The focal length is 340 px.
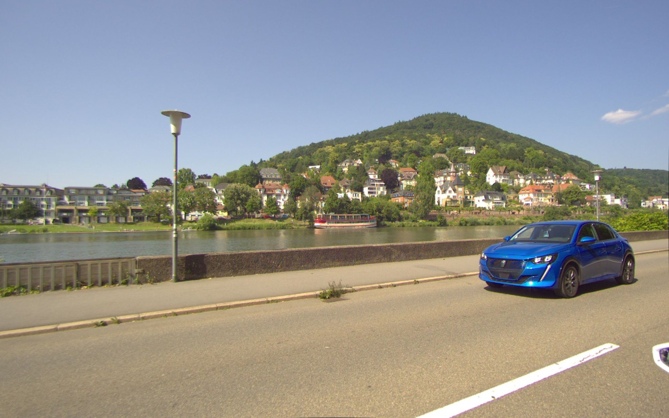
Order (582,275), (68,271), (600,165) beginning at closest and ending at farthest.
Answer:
(582,275) < (68,271) < (600,165)

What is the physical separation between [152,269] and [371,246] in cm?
644

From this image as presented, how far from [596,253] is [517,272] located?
1.58m

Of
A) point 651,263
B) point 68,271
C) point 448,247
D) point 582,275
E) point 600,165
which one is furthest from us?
point 600,165

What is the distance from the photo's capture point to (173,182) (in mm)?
8242

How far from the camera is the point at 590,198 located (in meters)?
19.0

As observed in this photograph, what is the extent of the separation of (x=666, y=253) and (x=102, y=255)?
697 inches

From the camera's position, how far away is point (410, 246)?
40.3 ft

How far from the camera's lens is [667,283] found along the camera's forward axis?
6.85m

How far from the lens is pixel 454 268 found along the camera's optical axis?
9.26 meters

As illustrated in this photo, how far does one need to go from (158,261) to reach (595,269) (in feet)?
31.7

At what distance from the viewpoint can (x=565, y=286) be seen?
6838 millimetres

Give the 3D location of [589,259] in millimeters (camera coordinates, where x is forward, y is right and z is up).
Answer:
(6997, 5150, -944)

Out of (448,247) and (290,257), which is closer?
(290,257)

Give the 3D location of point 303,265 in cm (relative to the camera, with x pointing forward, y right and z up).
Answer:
(1009, -99, -152)

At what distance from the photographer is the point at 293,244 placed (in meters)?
10.2

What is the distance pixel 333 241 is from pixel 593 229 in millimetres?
6714

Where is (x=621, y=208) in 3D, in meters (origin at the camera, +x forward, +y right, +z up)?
(26.39, 21.85, 0.19)

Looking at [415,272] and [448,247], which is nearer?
[415,272]

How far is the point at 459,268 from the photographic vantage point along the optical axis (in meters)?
9.52

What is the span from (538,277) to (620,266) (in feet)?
5.86

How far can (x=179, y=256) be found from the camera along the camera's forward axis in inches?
331
